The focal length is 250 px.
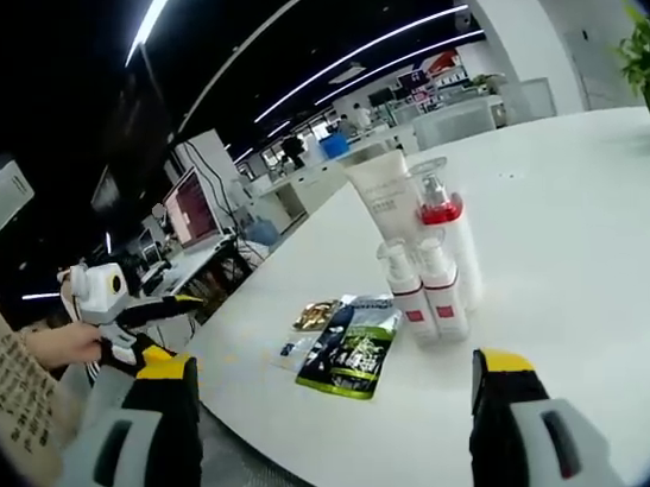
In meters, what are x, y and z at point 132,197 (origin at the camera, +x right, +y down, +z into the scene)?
(-0.720, -0.172, 0.719)

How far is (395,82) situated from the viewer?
440.6 cm

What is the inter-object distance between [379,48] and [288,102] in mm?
2291

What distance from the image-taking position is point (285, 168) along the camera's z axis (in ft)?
12.852

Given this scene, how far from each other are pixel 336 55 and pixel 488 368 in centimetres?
491.7

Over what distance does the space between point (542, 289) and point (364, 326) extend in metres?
0.225

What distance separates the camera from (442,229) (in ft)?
0.630

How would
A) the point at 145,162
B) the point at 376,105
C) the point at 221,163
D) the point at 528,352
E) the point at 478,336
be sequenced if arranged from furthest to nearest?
the point at 376,105, the point at 221,163, the point at 145,162, the point at 478,336, the point at 528,352

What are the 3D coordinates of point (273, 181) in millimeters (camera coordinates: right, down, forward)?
(-834, -1015, 3928)

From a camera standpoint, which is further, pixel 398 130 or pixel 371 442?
pixel 398 130

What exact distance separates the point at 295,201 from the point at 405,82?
3.136 metres

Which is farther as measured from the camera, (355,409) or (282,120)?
(282,120)

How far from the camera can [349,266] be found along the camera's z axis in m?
0.470

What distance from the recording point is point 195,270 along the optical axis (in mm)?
599

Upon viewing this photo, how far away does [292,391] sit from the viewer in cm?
26.8

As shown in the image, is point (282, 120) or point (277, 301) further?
point (282, 120)

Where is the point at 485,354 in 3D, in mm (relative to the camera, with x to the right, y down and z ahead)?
(68, 48, 83)

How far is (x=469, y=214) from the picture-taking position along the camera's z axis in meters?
0.397

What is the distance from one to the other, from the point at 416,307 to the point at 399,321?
8.8 cm

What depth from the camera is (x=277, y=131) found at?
5124mm

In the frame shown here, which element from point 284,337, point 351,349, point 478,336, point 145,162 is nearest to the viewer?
point 478,336

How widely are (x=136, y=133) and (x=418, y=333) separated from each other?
0.828 meters

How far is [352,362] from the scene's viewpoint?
26.2cm
